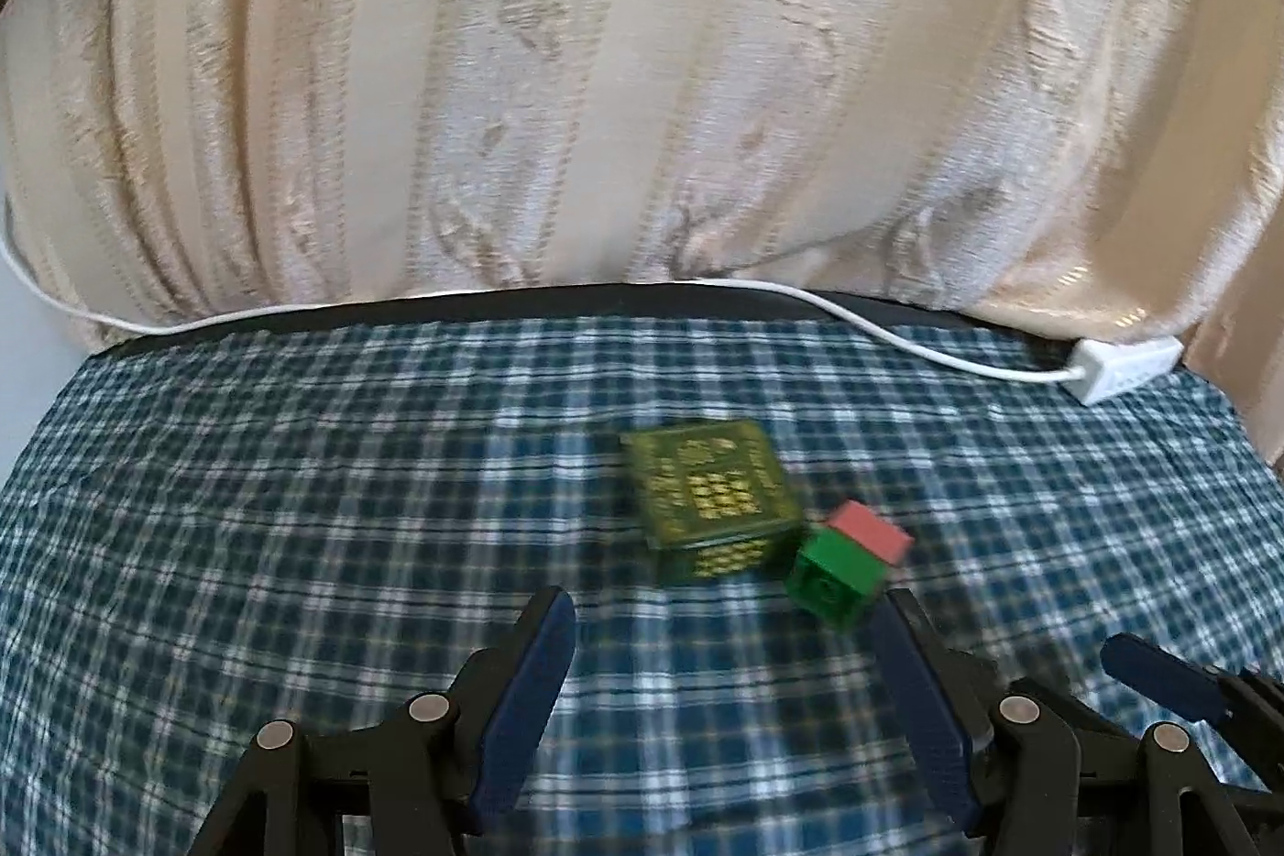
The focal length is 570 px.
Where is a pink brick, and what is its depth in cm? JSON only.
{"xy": [853, 519], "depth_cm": 23.3}
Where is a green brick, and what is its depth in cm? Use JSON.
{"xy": [833, 580], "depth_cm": 21.4}
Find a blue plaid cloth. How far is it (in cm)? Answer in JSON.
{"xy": [237, 531], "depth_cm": 21.3}
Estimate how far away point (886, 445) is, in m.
0.315
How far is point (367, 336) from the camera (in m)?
0.341
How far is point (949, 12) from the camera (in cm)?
24.5
